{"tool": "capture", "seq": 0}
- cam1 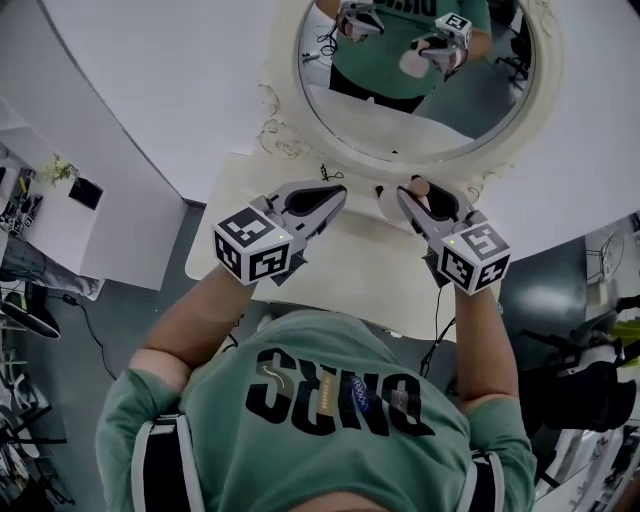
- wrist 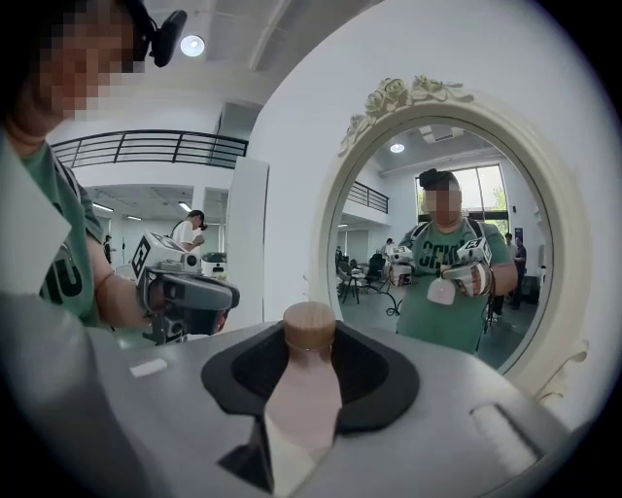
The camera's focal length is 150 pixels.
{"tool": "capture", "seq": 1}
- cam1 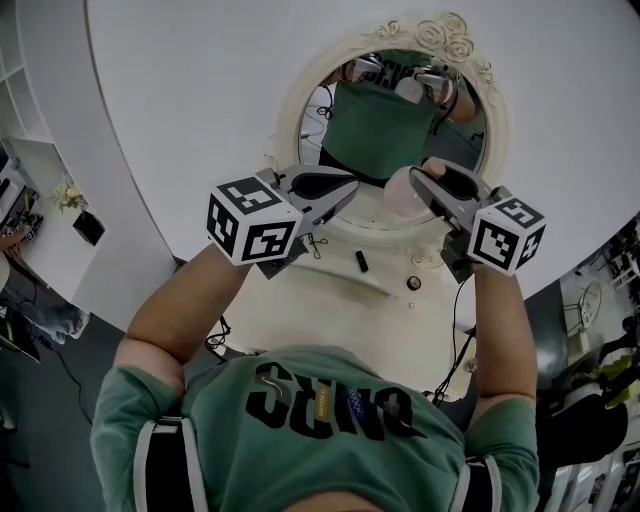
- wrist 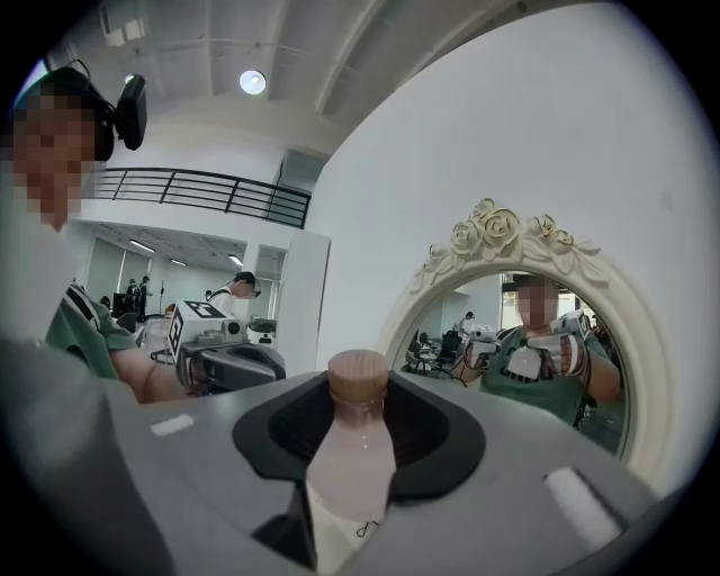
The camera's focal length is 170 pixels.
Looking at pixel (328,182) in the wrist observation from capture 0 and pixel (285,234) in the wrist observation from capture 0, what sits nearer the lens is pixel (328,182) in the wrist observation from capture 0.
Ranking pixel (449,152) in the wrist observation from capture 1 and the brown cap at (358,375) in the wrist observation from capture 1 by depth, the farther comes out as pixel (449,152) in the wrist observation from capture 1.
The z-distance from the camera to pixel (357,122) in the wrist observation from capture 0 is twenty-four centimetres.
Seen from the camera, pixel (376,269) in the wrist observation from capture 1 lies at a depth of forty-nine centimetres.
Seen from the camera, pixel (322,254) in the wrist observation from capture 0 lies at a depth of thirty-nine centimetres.
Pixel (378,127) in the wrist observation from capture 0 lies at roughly twenty-two centimetres from the camera.
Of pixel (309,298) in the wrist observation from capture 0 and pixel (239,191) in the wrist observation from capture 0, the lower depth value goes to pixel (309,298) in the wrist observation from capture 0.
